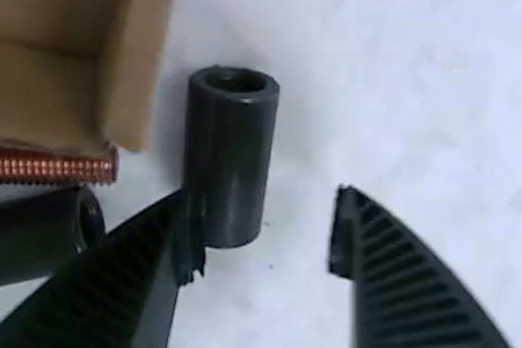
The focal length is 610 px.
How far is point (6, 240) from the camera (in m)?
0.129
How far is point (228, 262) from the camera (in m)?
0.149
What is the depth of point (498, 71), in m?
0.134
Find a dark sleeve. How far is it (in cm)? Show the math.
Pixel: (233, 153)
Edges: (219, 247), (235, 67)
Apparent span = sqrt((235 - 219)^2 + (247 - 67)^2) = 181 px
Actual span ≈ 3.8 cm
Depth = focal length * actual span / apparent span = 610 * 3.8 / 181 = 12.8 cm
